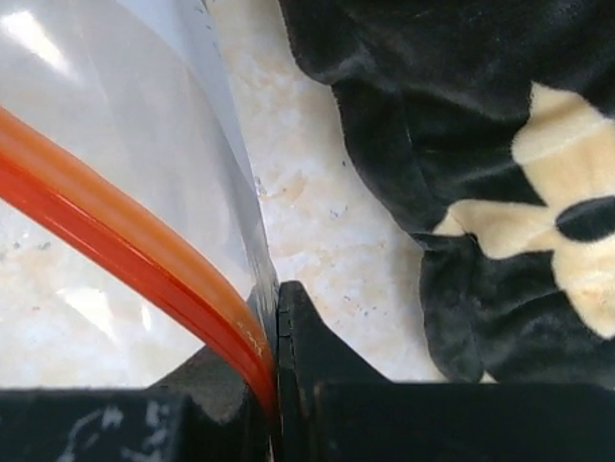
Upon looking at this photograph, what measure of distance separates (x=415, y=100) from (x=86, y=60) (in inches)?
7.12

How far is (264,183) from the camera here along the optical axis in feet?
1.11

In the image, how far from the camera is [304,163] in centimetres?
34.3

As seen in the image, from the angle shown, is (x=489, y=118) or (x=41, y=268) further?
(x=41, y=268)

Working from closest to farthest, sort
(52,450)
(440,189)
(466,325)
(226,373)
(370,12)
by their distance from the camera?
1. (52,450)
2. (226,373)
3. (370,12)
4. (440,189)
5. (466,325)

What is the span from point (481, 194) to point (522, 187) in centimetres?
2.3

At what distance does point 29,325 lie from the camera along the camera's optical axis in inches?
12.05

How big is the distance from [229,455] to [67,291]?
0.29 m

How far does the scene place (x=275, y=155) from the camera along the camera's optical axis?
33.6 cm

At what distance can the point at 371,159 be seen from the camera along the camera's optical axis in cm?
29.3

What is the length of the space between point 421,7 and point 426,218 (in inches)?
4.77

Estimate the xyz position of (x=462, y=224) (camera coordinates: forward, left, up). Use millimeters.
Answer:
(303, -88, 4)

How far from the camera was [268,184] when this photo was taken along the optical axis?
338 millimetres

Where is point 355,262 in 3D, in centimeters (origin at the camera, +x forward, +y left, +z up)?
(37.1, -3.3, -2.1)

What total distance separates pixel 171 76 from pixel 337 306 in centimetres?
18.7

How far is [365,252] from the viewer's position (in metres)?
0.37

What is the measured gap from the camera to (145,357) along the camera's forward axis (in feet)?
1.09

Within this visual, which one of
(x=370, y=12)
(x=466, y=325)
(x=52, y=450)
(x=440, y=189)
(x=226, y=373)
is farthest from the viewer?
(x=466, y=325)

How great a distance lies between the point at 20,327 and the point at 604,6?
328 mm

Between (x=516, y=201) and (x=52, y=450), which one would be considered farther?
(x=516, y=201)

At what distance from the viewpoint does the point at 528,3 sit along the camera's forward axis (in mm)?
198

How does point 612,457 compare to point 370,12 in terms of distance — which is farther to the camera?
point 370,12

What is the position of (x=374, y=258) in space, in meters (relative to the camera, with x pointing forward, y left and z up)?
(0.375, -0.047, -0.019)
